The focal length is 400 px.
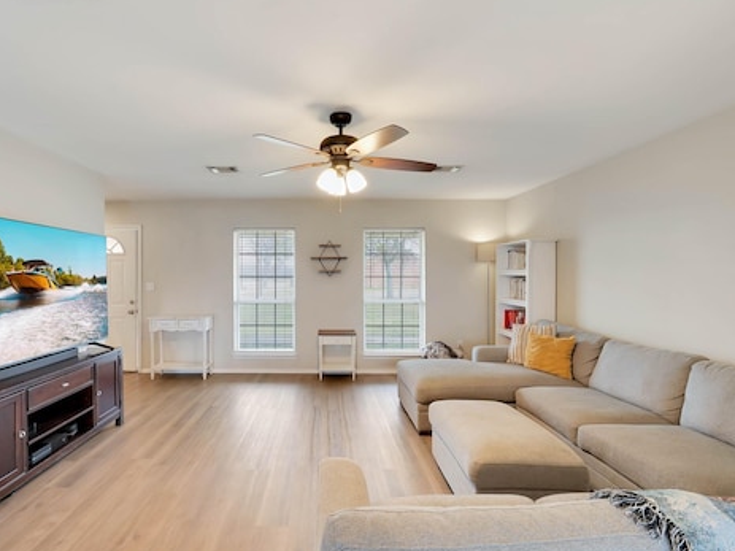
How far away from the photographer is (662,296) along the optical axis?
3.34 metres

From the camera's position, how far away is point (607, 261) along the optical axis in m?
3.95

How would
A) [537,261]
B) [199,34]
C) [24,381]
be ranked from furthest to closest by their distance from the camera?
[537,261], [24,381], [199,34]

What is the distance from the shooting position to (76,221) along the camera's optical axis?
3.45 meters

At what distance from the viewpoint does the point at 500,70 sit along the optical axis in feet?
7.07

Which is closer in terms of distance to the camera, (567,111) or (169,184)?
(567,111)

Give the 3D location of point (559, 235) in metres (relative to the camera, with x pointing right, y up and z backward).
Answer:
(2.05, 0.43, -4.72)

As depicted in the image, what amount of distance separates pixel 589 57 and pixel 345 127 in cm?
141

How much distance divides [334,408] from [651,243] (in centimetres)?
309

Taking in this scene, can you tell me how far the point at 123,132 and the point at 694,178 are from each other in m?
4.03

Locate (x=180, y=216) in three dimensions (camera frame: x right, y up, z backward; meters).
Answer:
(-2.68, 0.83, -5.40)

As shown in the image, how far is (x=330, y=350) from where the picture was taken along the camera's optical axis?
567cm

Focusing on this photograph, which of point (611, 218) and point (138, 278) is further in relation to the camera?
point (138, 278)

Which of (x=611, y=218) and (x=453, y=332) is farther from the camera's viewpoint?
(x=453, y=332)

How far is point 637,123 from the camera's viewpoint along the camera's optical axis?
3034mm

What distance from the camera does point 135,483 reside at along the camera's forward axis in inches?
98.3

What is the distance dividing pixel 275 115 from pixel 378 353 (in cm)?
396

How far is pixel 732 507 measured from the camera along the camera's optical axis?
1.01 meters

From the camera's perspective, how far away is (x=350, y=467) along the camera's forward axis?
62.8 inches

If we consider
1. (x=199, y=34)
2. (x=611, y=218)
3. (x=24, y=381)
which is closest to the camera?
(x=199, y=34)

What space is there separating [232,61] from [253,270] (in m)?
4.03

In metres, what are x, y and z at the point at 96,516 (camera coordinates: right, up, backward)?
(-1.57, -1.39, -2.12)

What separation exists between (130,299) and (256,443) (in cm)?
336
